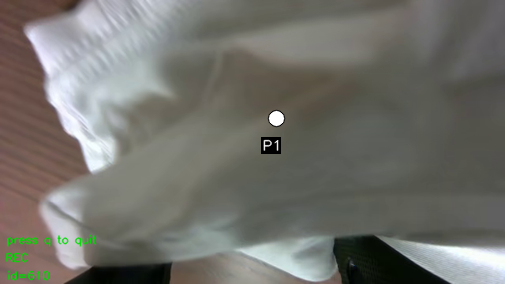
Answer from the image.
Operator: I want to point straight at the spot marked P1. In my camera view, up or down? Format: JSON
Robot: {"answer": "up"}
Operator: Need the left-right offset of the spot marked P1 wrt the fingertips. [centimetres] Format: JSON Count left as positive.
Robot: {"left_cm": -0.8}
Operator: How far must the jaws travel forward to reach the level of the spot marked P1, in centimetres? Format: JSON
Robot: {"answer_cm": 0.7}
